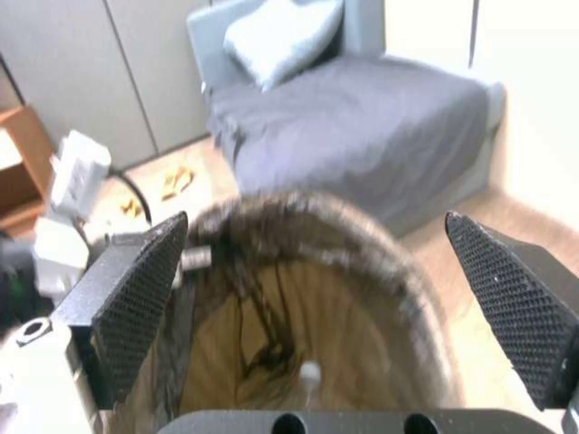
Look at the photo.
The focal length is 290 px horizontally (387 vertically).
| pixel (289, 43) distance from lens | 4.2 feet |
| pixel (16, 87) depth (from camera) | 5.3 feet |
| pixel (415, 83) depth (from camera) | 3.0 feet |
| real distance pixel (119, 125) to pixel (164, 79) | 1.2 feet |
